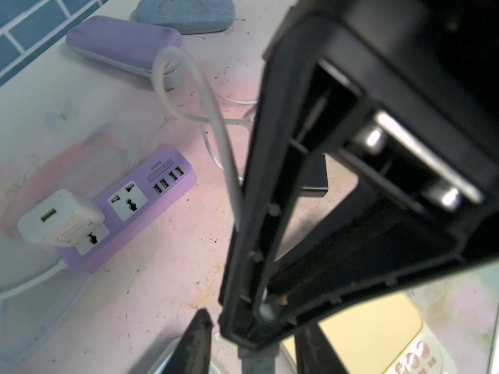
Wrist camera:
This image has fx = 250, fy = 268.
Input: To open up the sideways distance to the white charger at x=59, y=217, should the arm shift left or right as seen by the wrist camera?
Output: Right.
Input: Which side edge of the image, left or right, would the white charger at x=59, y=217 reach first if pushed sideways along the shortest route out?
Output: Left.
